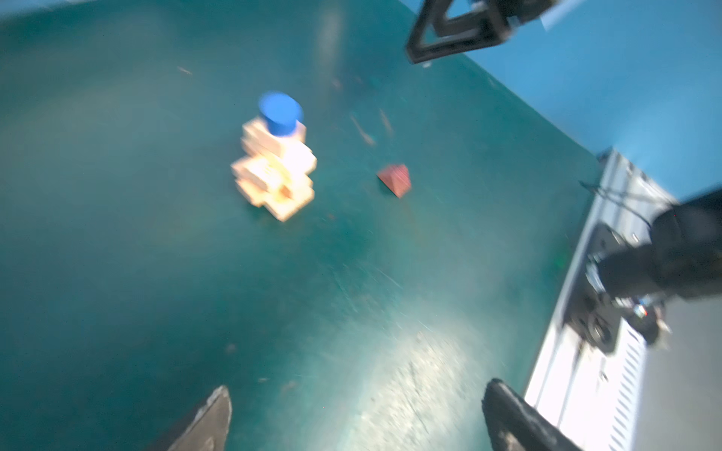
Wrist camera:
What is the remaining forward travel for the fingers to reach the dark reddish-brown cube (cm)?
approx. 26.8 centimetres
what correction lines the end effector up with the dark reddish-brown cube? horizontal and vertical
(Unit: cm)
5.5 centimetres right, 2.1 centimetres up
